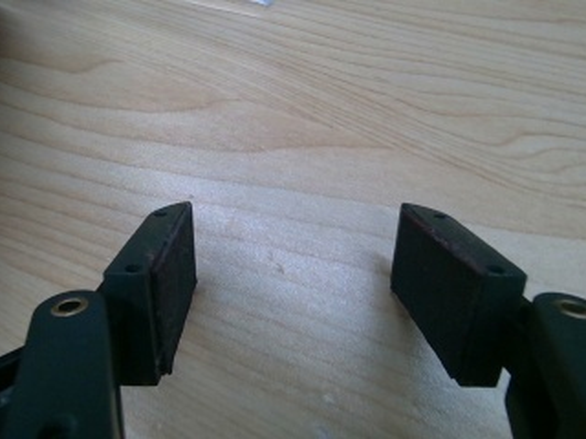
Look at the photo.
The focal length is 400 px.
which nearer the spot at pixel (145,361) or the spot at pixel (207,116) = the spot at pixel (145,361)
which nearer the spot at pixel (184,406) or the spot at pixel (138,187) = the spot at pixel (184,406)
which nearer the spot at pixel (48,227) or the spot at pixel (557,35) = the spot at pixel (48,227)
